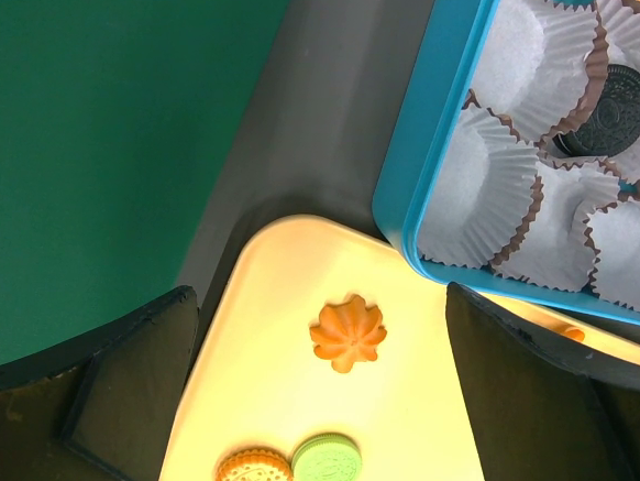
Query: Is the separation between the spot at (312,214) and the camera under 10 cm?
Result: no
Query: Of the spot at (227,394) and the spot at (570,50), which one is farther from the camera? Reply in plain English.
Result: Checking the spot at (570,50) against the spot at (227,394), the farther from the camera turns out to be the spot at (227,394).
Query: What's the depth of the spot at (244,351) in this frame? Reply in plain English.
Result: Looking through the camera, the spot at (244,351) is about 24.1 cm away.
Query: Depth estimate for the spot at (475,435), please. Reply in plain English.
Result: The image puts the spot at (475,435) at a depth of 11.9 cm.
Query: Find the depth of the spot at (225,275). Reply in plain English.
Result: The z-distance from the camera to the spot at (225,275) is 22.7 cm.
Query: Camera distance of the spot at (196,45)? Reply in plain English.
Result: The spot at (196,45) has a depth from the camera of 17.4 cm.
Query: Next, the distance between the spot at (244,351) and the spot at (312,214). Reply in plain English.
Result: The spot at (244,351) and the spot at (312,214) sit about 8.7 cm from each other.
